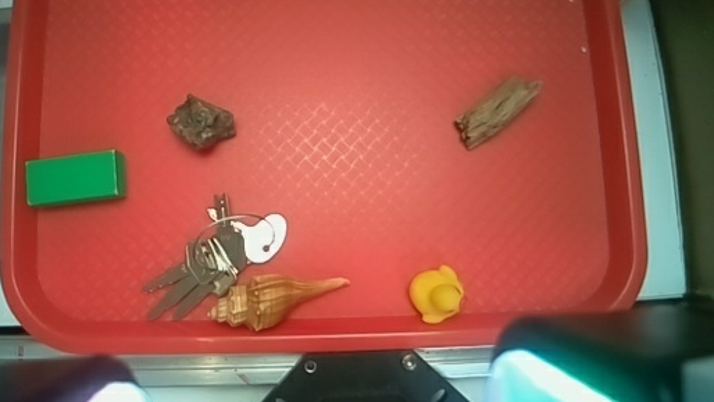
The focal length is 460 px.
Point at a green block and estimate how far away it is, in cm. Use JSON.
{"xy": [88, 177], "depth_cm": 28.2}
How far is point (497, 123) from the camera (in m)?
0.291
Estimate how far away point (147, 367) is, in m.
0.287
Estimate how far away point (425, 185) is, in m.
0.297
